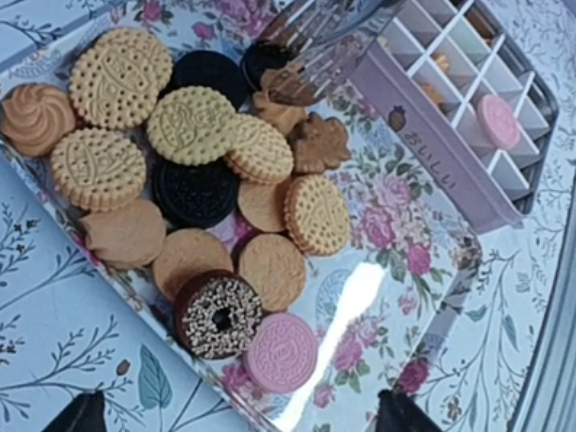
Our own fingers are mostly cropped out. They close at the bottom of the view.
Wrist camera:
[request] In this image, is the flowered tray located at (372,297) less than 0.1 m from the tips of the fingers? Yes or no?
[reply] No
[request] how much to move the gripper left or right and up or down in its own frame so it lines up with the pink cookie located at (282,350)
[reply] 0.021 m to the right, then 0.109 m down
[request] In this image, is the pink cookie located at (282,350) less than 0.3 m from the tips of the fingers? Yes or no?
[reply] Yes
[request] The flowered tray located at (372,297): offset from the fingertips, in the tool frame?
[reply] 0.081 m to the right, then 0.113 m down, then 0.170 m forward
